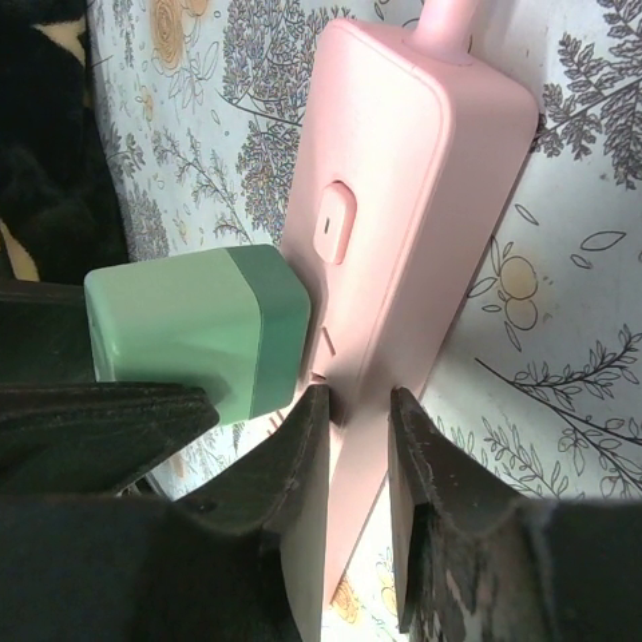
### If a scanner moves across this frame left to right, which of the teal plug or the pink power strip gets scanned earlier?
The teal plug.

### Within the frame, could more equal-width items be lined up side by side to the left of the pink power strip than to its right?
Yes.

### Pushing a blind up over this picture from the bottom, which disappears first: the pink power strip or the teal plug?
The teal plug.

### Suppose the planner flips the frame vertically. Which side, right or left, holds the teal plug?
Left.

